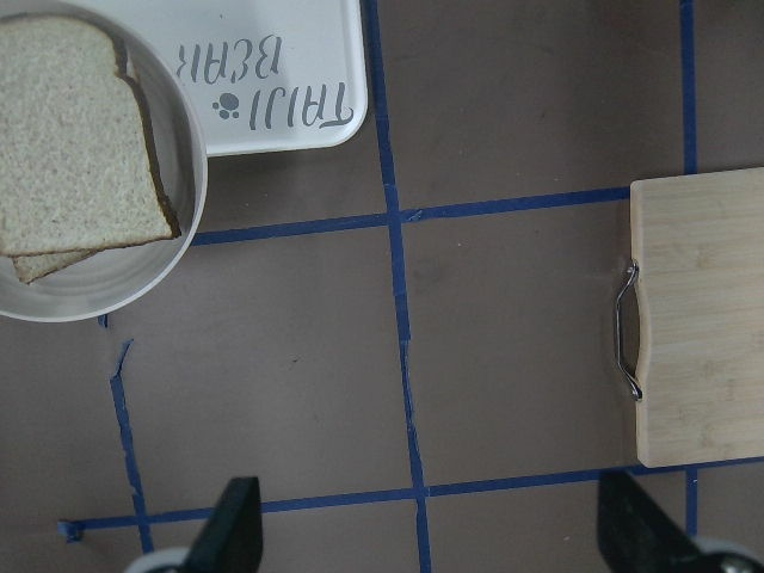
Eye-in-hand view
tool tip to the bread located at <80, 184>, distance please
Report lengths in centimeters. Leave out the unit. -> 25.2
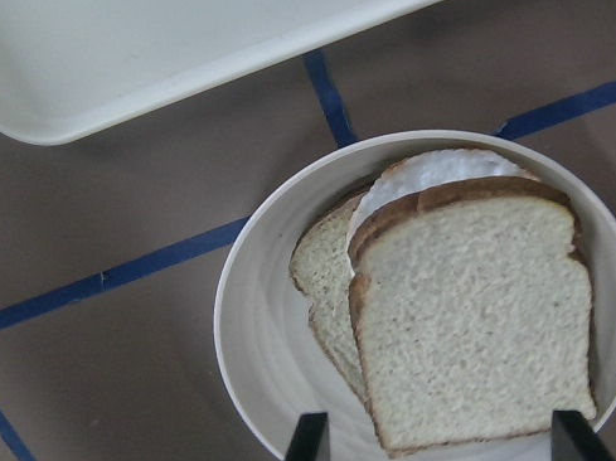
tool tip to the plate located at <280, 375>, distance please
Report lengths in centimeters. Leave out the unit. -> 15.5
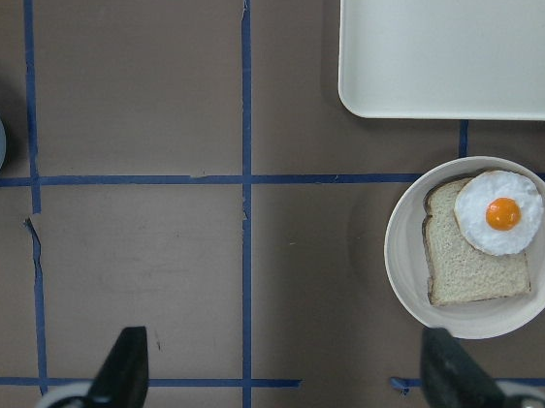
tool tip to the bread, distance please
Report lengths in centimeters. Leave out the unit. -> 40.2
